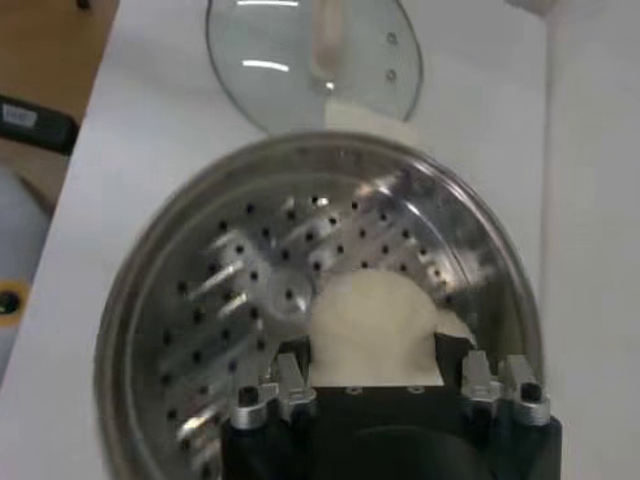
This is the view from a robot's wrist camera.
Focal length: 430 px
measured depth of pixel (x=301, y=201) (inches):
14.1
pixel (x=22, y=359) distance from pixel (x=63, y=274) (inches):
3.3
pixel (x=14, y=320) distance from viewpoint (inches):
33.4
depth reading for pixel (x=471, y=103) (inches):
23.9
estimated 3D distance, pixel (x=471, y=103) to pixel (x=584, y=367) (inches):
15.1
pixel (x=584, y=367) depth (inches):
19.6
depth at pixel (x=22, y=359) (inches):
16.5
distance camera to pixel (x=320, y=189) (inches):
14.2
